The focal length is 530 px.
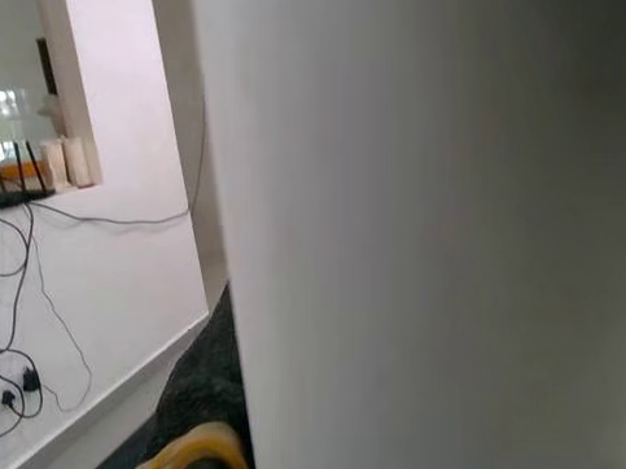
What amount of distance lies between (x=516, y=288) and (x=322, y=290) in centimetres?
2.0

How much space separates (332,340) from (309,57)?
0.098 feet

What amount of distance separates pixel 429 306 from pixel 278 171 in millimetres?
20

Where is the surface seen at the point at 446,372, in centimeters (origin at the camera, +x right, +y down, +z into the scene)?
(1.4, 1.4, 5.5)

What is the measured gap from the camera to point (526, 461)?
0.060m

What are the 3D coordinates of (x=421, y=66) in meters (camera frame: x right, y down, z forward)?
(0.009, -0.014, 0.043)

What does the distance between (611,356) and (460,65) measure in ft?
0.111

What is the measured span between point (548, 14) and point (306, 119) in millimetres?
22

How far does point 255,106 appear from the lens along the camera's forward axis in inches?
2.01

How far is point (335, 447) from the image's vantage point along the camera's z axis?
0.207 ft

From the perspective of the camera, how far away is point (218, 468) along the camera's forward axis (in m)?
0.067

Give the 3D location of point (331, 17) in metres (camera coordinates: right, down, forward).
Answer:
(0.002, -0.019, 0.044)

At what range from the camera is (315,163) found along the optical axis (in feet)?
0.165

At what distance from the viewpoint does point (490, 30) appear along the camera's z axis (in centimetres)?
4.1

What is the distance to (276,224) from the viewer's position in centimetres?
5.5

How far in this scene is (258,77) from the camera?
0.050m

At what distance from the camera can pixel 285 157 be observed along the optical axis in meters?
0.051
